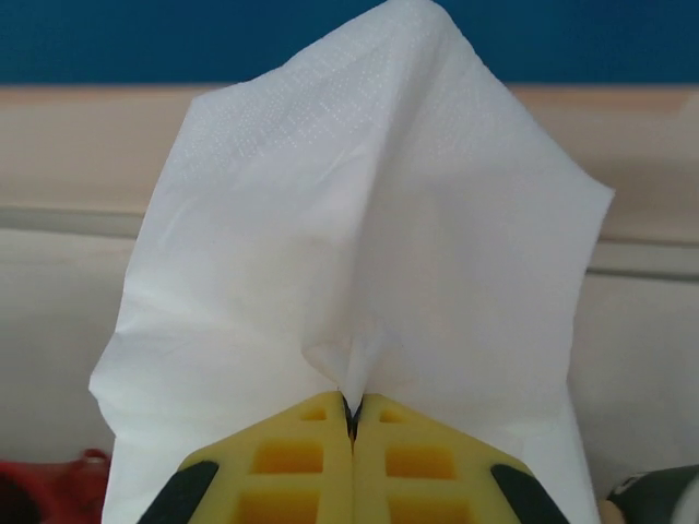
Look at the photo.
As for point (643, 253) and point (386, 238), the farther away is point (643, 253).
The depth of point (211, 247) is 11.2 cm.
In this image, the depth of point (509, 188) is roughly 11.3 cm.
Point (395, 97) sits 9.4 cm from the camera.
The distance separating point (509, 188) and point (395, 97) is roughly 4.1 cm.
